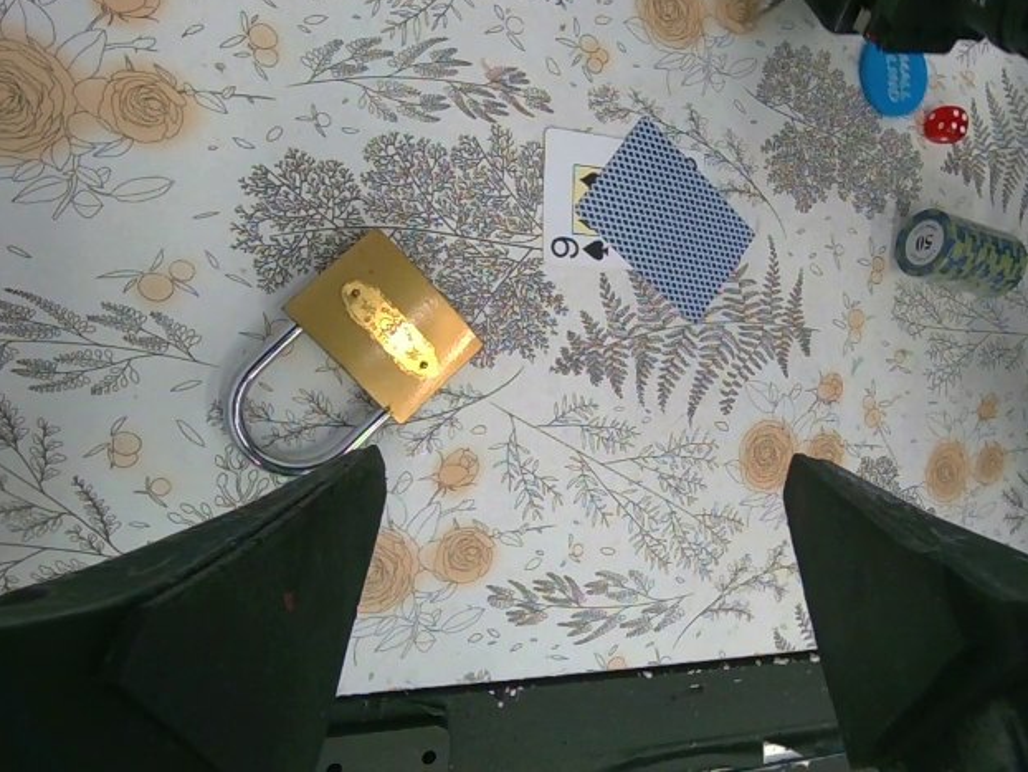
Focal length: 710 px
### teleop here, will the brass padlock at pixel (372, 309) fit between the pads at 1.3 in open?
No.

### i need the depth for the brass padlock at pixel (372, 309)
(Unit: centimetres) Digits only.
28.4

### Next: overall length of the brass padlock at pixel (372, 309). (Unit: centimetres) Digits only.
9.9

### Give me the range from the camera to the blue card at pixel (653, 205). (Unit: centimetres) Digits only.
35.4

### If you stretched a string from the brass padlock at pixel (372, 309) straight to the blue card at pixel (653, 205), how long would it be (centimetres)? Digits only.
14.9

